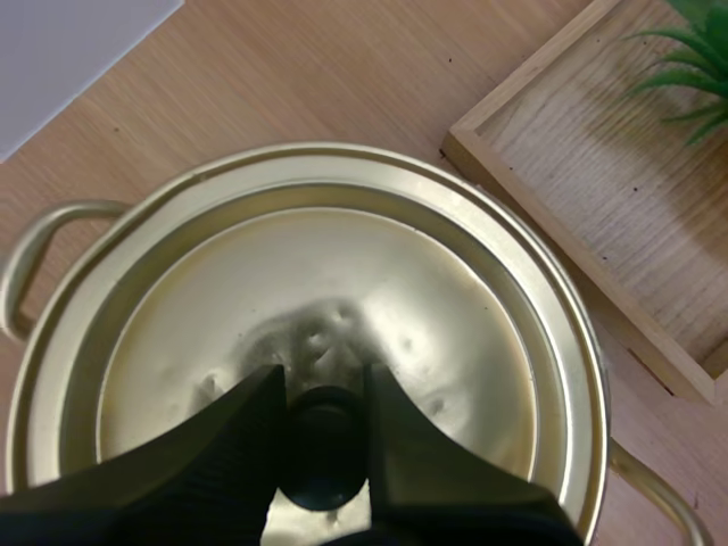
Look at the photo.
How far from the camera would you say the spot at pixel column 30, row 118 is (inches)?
approximately 8.5 in
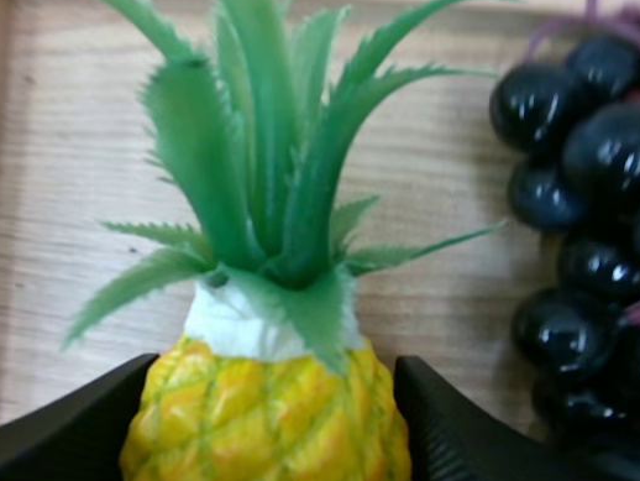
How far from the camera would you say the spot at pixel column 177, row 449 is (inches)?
approximately 3.1 in
